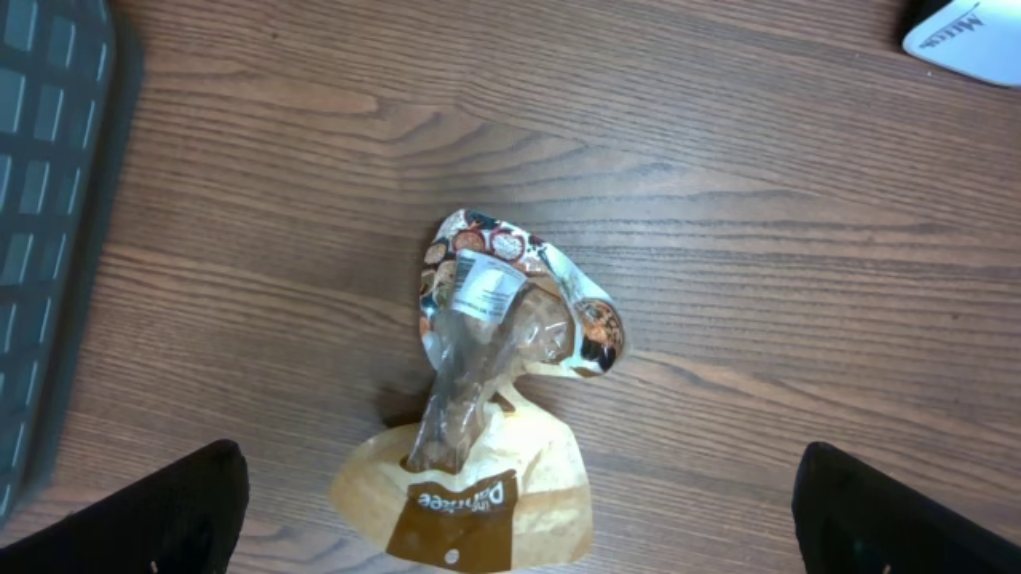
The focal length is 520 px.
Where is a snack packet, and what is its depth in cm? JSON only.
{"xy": [463, 487], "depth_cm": 29.1}
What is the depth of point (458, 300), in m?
0.289
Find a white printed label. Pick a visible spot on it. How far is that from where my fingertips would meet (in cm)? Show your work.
Where the fingertips would meet: at (508, 472), depth ≈ 9.5 cm
White printed label: at (487, 284), depth ≈ 29.0 cm
Ahead = object depth - fingertip depth = 29.0 - 9.5 = 19.5 cm
Right of the fingertips ≈ -1.3 cm
Down from the fingertips ≈ -3.6 cm
Total distance = sqrt(ahead^2 + right^2 + down^2) = sqrt(19.5^2 + (-1.3)^2 + (-3.6)^2) = 19.9 cm
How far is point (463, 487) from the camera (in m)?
0.291
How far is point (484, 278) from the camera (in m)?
0.291
